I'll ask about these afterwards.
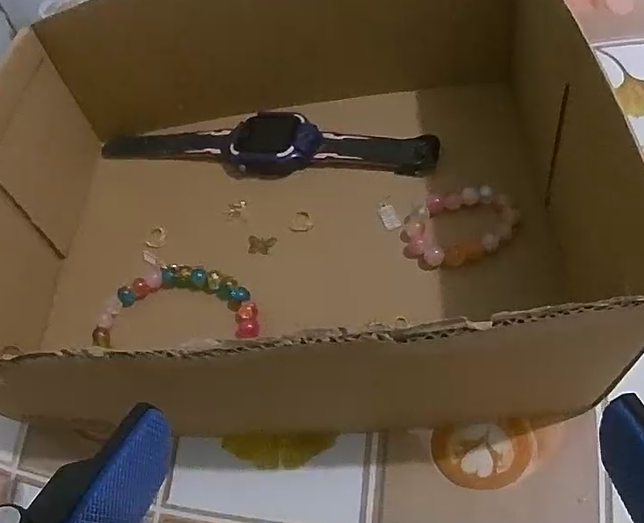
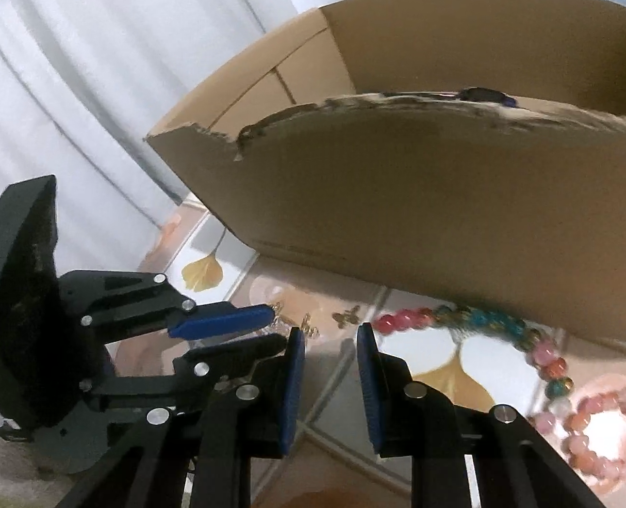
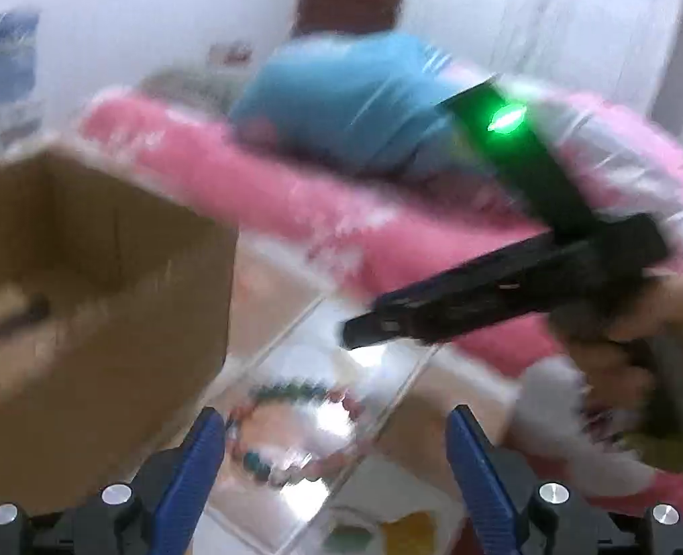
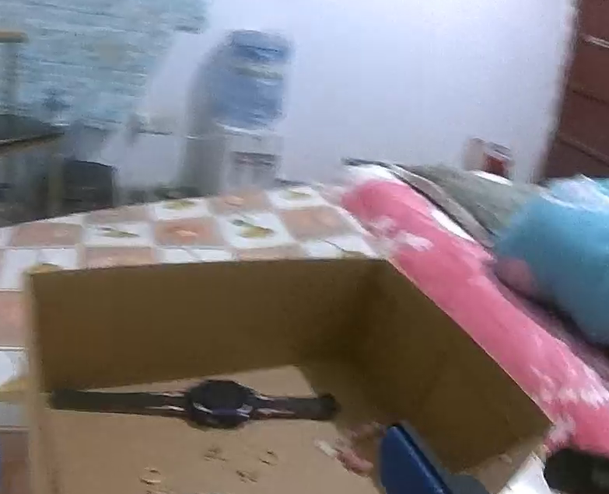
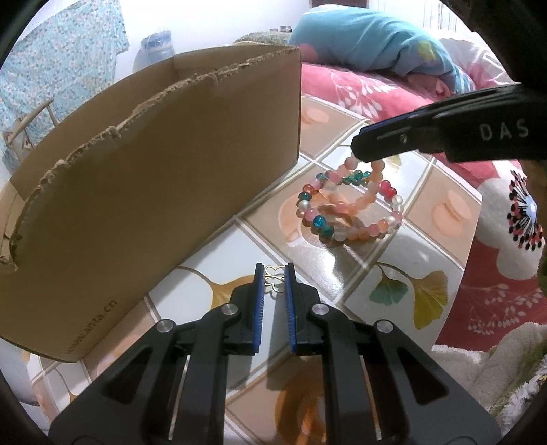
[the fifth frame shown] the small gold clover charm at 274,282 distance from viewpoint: 12.8 cm
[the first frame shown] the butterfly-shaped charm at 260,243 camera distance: 28.8 cm
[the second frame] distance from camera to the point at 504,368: 10.9 cm
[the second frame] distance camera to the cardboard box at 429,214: 9.1 cm
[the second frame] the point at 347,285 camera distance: 17.2 cm
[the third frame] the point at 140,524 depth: 6.1 cm
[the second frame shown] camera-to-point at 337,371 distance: 14.4 cm
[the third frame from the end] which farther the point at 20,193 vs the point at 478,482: the point at 20,193
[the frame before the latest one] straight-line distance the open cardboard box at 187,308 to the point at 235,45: 155.3 cm
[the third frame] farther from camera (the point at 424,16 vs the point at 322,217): the point at 424,16
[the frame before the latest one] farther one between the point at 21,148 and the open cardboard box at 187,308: the point at 21,148
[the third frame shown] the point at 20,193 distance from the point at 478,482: 34.6 cm
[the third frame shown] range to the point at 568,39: 186.1 cm
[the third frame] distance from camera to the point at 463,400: 27.8 cm
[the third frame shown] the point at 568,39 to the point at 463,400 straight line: 252.0 cm
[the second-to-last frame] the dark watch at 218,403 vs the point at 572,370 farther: the point at 572,370
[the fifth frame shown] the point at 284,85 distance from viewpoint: 11.9 cm
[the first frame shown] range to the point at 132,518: 8.8 cm
